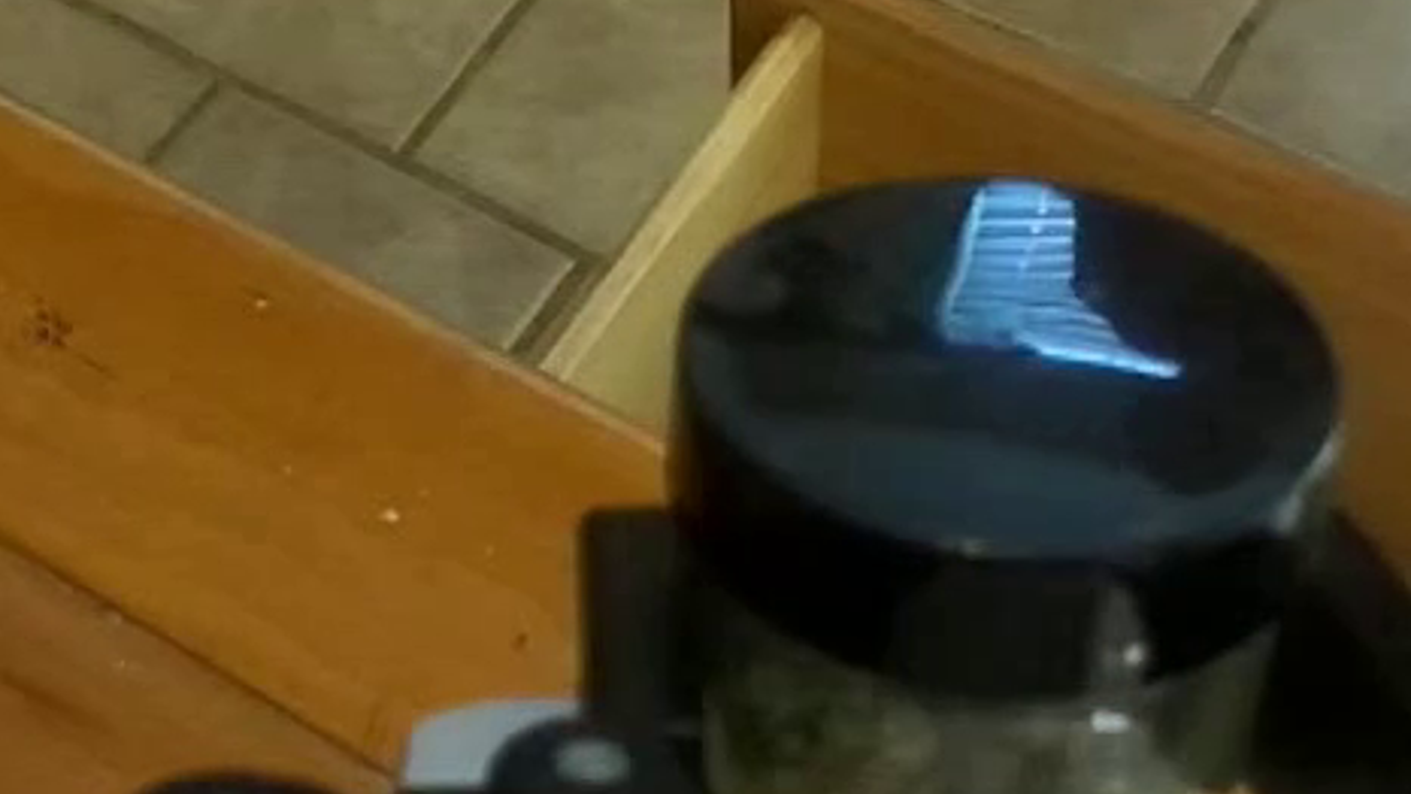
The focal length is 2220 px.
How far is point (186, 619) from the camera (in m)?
0.404
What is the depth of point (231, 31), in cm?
159.4
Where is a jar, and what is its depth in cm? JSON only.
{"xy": [1006, 380], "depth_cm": 14.4}
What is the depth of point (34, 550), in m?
0.413
